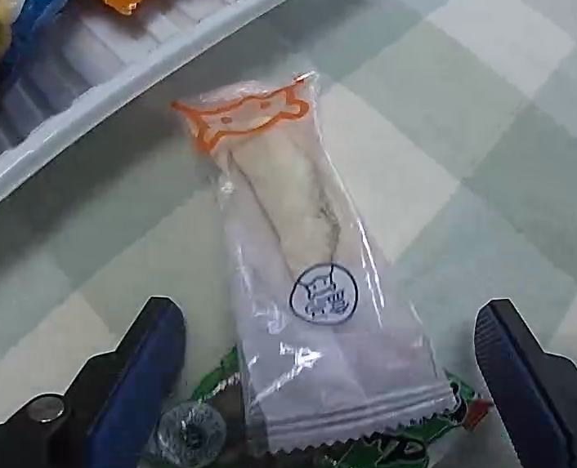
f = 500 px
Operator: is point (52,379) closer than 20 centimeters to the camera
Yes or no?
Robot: yes
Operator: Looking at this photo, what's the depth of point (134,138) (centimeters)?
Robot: Roughly 17.0 centimeters from the viewpoint.
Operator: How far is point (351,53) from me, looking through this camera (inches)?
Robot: 7.7 inches or so.
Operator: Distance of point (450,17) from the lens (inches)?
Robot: Roughly 8.3 inches from the viewpoint.
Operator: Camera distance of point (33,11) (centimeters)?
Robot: It's roughly 13.7 centimeters from the lens.
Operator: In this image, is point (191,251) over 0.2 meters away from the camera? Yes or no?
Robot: no
